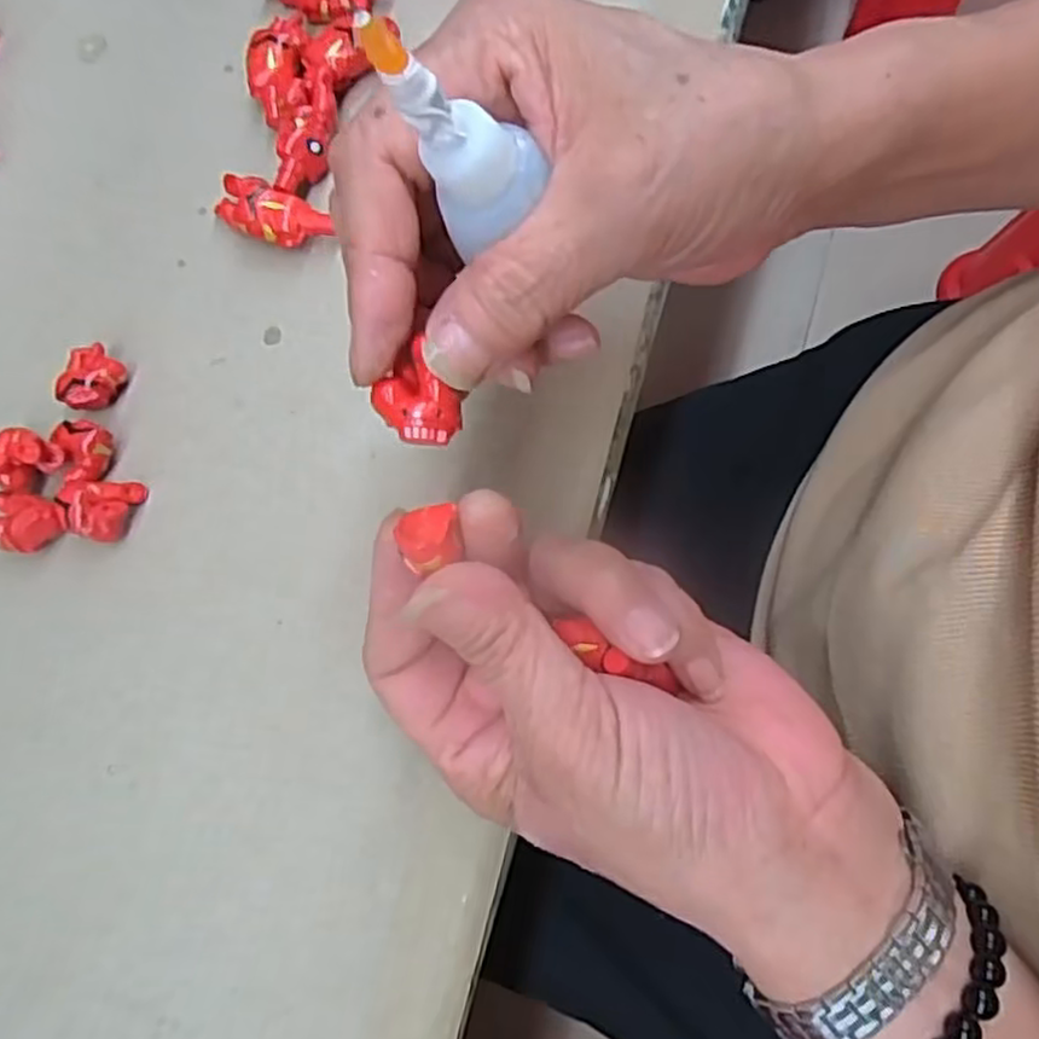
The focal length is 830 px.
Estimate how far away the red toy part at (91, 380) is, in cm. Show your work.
Edge pixels: (55, 379), (129, 379)
Real size ≈ 2.4 cm
Apparent size = 129 - 55 = 74 px
Distance = focal length * real size / apparent size = 830 * 2.4 / 74 = 26.9 cm
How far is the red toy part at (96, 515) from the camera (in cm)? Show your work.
Edge pixels: (55, 497), (148, 497)
Real size ≈ 2.8 cm
Apparent size = 148 - 55 = 93 px
Distance = focal length * real size / apparent size = 830 * 2.8 / 93 = 25.0 cm
